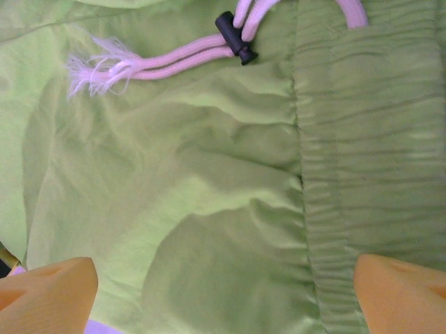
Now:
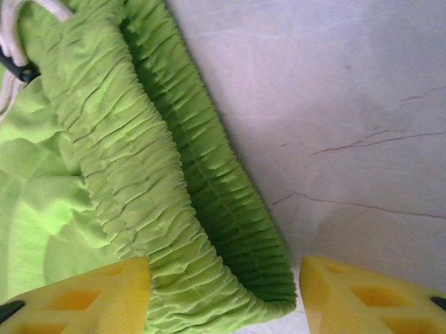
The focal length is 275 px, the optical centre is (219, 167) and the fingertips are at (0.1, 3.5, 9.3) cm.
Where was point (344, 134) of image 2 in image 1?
out of view
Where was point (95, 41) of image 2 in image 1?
[410, 65]
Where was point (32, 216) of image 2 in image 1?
[191, 190]
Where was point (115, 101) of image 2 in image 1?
[404, 127]
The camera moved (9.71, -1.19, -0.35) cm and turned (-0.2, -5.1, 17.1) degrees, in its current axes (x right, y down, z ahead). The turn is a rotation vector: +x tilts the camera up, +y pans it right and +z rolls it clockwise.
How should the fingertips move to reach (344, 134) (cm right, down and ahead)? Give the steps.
In image 1: out of view, so can't triangulate
Depth ≈ 7.7 cm
Right of the camera = (x - centre x) · depth / focal length = (344 - 219) · 7.7 / 275 = 3.5 cm
Down from the camera = (y - centre y) · depth / focal length = (134 - 167) · 7.7 / 275 = -0.9 cm
From the fingertips = (right, down, depth) - fingertips = (3.5, -0.9, 7.7) - (0.1, 3.5, 9.3) = (3.4, -4.4, -1.6) cm
Between the fingers? no
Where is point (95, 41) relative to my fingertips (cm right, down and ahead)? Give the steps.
In image 1: (410, 65)
Lens distortion: small
Without the rotation = (410, 65) rotated by (0.2, 5.1, -17.1) degrees = (406, -1)
Parallax in x = 406 - 95 = 311 px
Pixels from centre = 406 - 219 = 187 px
Depth = (focal length · move right - pixels from centre · move ahead) / parallax = (275 · 9.71 - 187 · (-0.35)) / 311 = (2670.25 - (-65.45)) / 311 = 2735.7 / 311 = 8.8 cm
Right of the camera = (x - centre x) · depth / focal length = (95 - 219) · 8.8 / 275 = -4.0 cm
Down from the camera = (y - centre y) · depth / focal length = (41 - 167) · 8.8 / 275 = -4.0 cm
From the fingertips = (right, down, depth) - fingertips = (-4.0, -4.0, 8.8) - (0.1, 3.5, 9.3) = (-4.1, -7.5, -0.5) cm
Between the fingers? no
